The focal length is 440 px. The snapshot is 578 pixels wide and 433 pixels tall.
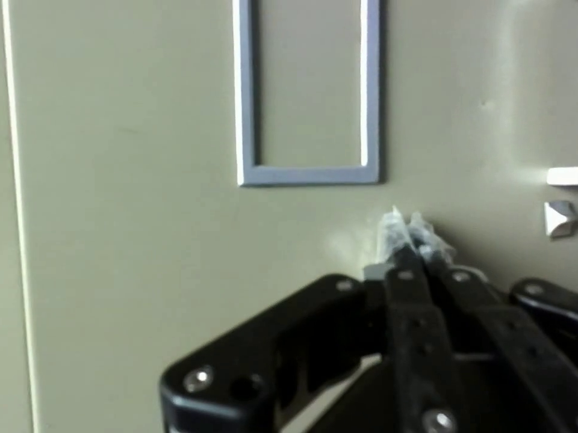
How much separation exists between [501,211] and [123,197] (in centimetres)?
16.2

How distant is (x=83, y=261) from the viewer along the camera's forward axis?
0.618ft

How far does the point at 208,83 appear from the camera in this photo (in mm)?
185

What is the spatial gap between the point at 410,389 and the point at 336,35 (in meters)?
0.15

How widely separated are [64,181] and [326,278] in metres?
0.12

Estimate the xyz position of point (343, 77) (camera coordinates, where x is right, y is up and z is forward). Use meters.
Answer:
(0.023, 0.059, 0.185)

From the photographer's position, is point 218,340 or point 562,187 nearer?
point 218,340

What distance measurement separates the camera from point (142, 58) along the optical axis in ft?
0.60

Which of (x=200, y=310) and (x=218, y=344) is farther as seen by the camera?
(x=200, y=310)

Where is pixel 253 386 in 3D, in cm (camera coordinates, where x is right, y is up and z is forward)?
(-0.7, -3.4, 8.8)

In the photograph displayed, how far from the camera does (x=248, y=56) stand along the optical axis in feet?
0.60

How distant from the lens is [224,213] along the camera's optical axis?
18.8 centimetres

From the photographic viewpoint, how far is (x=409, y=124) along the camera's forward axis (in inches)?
7.37

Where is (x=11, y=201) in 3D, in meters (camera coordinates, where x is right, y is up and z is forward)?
(-0.112, 0.006, 0.187)

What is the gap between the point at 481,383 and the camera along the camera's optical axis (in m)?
0.09

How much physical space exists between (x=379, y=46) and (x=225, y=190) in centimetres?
8.9

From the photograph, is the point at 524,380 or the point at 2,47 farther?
the point at 2,47

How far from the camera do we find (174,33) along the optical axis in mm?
183

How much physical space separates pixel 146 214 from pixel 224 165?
0.04m

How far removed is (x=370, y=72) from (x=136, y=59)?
96 mm

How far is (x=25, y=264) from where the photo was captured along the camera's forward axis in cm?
18.8
